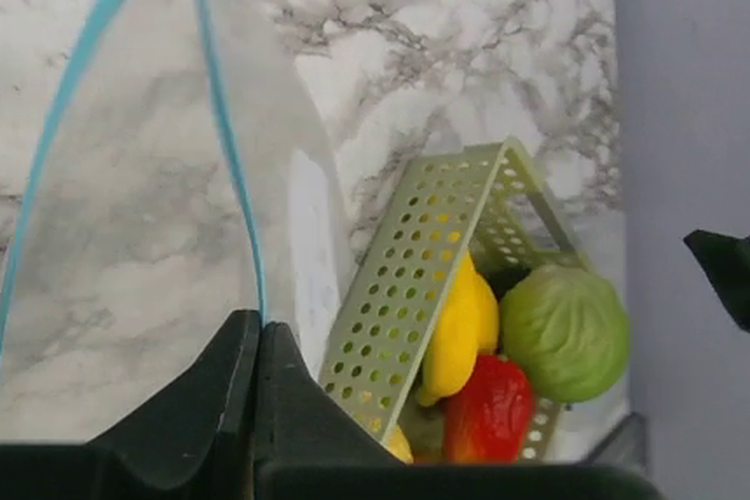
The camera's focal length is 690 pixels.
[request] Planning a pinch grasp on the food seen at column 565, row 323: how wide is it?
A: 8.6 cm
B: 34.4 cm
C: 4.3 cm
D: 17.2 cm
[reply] A
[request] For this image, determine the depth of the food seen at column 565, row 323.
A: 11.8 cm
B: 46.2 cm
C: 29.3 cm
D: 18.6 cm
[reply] B
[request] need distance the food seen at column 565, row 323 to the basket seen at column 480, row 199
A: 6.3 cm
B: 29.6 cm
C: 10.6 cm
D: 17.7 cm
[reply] C
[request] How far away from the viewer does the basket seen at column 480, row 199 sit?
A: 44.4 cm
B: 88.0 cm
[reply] A
